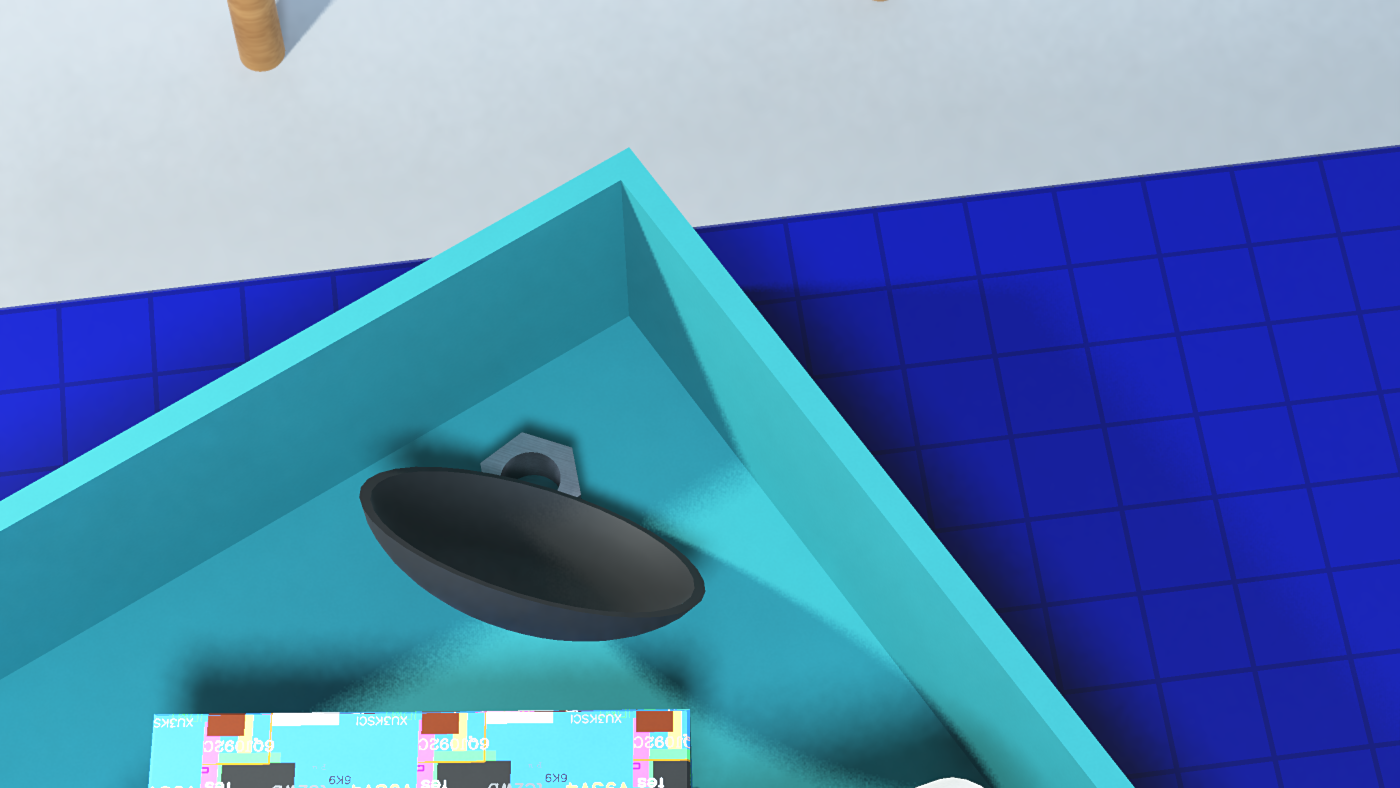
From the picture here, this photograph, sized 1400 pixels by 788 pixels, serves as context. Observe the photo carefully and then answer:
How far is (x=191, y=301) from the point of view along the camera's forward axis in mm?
993

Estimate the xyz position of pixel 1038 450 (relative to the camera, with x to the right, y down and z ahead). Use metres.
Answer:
(0.095, 0.016, 0.966)

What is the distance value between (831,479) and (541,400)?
0.367ft

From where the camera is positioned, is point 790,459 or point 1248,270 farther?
point 1248,270

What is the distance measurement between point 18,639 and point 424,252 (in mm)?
1110

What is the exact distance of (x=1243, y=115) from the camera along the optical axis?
2.061m

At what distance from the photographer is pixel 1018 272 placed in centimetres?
99.4

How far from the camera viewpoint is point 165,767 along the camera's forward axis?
0.863 m

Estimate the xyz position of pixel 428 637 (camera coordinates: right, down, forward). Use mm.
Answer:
(-74, 66, 936)

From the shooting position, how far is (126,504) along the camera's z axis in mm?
900

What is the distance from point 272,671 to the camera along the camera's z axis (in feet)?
3.058

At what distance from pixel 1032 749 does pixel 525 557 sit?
151 millimetres

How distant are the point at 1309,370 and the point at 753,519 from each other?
0.166 m

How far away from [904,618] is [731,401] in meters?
0.081

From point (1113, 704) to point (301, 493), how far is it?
0.755ft

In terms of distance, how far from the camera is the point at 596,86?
6.812 ft

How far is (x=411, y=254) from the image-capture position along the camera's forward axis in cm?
202.0

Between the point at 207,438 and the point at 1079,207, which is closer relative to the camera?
the point at 207,438

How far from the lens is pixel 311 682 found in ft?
3.052

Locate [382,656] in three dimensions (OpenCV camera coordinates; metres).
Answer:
(-0.086, 0.071, 0.934)
